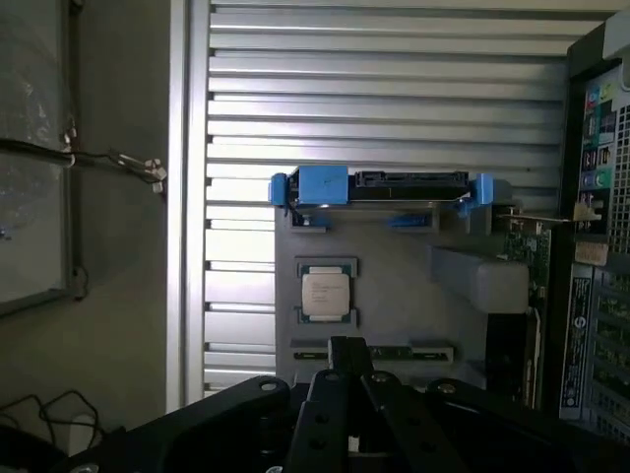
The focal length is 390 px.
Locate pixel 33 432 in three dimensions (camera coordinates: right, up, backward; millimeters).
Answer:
(-920, -626, -1258)

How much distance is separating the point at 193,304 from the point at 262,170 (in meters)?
0.143

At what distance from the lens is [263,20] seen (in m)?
0.356

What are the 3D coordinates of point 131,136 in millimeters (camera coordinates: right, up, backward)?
(-548, 314, -1155)

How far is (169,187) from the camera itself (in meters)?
0.364

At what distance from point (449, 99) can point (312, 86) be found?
127 millimetres

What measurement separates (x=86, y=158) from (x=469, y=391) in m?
0.618

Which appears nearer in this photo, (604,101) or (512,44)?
(604,101)

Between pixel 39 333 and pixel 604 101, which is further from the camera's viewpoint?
pixel 39 333

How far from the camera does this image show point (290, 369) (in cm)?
36.2

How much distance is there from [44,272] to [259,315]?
1.007 metres

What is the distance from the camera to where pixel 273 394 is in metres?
0.101

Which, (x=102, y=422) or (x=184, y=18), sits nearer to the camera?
(x=184, y=18)

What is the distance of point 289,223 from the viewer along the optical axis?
321mm

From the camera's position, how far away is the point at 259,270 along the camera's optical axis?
369 millimetres

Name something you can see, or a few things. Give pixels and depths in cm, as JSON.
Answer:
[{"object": "open dark grey computer case", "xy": [600, 297], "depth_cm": 33.0}, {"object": "cpu", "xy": [325, 292], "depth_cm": 34.7}, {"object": "silver slatted metal table", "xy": [384, 89], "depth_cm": 35.7}, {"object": "grey plastic tray", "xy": [404, 297], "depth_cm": 35.9}]

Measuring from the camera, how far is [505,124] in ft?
1.165

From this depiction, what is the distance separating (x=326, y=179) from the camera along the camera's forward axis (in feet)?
0.666
